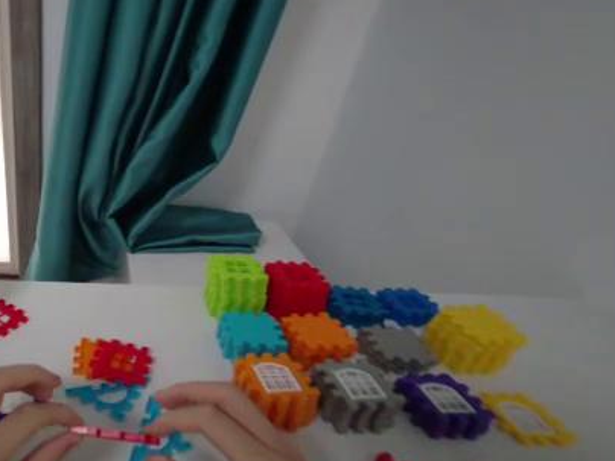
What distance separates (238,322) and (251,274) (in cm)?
6.3

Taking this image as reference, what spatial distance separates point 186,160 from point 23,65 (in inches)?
17.67

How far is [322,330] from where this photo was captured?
52.4cm

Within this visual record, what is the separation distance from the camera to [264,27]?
816mm

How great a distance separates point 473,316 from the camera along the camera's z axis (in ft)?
1.931

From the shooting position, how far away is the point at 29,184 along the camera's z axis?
39.69 inches

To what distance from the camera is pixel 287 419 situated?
441mm

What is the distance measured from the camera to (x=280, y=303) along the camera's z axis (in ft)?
1.768

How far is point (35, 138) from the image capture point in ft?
3.077

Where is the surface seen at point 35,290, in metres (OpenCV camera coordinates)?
(-0.287, 0.102, 0.496)

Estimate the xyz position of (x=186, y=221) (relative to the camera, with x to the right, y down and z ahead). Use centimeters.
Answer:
(-25.4, -1.8, 111.6)

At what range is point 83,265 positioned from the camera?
119.6cm

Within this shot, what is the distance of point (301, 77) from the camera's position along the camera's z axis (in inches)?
44.65

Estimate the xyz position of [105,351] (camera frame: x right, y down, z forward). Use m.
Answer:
(-0.178, 0.158, 0.448)

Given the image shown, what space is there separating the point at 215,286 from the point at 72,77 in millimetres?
556

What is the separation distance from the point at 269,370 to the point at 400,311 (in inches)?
8.70
